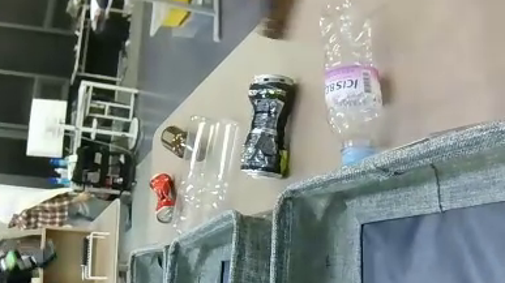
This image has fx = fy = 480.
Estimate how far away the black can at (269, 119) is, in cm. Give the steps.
Real size ≈ 12.9 cm
Edges: (263, 176), (274, 75)
Size in pixels = √((274 − 263)² + (176 − 75)²) = 102 px
Distance from the camera = focal length × real size / size in pixels = 480 × 12.9 / 102 = 60.7 cm
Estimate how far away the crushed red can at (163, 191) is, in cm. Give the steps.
Real size ≈ 11.2 cm
Edges: (160, 174), (169, 222)
Size in pixels = √((169 − 160)² + (222 − 174)²) = 49 px
Distance from the camera = focal length × real size / size in pixels = 480 × 11.2 / 49 = 109.7 cm
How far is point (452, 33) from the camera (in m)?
0.35
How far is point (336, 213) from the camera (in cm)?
45.9
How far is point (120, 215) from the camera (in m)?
2.41
